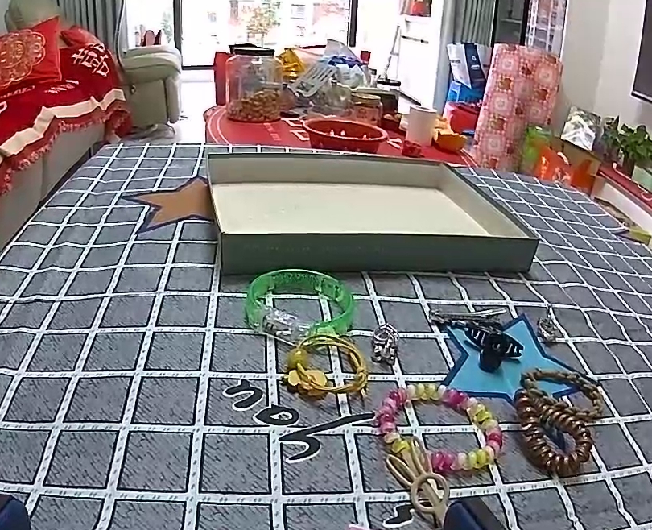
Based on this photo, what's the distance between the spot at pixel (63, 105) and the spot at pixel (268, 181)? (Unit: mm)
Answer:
Best guess: 1472 mm.
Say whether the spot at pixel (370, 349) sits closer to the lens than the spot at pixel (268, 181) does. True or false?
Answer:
true
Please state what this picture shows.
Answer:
The picture shows an open, shallow box and an assortment of bracelets, hair ties and other small accessories on a checked cloth in a living area.
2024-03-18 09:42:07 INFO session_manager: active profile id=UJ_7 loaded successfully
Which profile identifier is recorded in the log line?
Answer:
The recorded profile identifier is UJ_7.
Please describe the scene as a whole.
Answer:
Several small accessories, including a green translucent bracelet and a colourful beaded one, lie in front of an open box on a grey cloth with white grid lines. Behind them is a red table crowded with containers and packages, with a sofa draped in red fabric to the left. Bright daylight enters through large glass doors in the background.
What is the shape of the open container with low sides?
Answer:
The open container is rectangular.
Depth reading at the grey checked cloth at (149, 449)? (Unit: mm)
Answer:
That's 221 mm.
